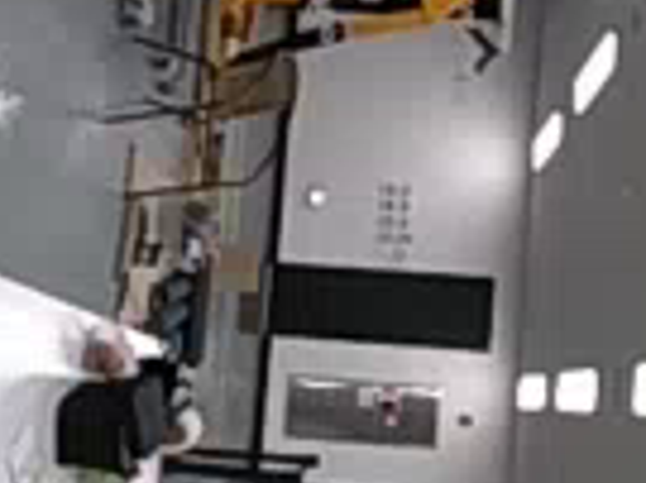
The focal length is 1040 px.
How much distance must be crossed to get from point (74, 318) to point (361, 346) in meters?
7.617

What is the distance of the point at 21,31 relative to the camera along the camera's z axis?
345.1 cm

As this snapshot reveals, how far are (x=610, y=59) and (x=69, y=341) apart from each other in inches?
240.79

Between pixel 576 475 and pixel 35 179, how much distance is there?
4.696 metres

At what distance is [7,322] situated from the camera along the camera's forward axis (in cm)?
130.0

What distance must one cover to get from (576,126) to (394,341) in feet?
8.133

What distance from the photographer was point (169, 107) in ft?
15.885

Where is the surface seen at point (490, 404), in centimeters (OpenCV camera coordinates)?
(145.4, 143.6, 907.9)

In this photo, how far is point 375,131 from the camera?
9.487 metres

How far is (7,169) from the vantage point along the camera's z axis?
3.347m

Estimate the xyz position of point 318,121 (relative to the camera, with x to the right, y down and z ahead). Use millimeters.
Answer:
(-57, -1074, 9510)

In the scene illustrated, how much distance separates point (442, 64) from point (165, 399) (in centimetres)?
822.1

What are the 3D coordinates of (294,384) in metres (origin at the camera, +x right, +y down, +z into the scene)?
(-0.263, 1.273, 9.074)

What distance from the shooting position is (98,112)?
14.051ft

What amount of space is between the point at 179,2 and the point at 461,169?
4542mm

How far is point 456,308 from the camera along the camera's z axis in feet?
30.201

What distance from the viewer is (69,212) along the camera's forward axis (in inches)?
155.12

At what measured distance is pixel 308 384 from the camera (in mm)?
9077
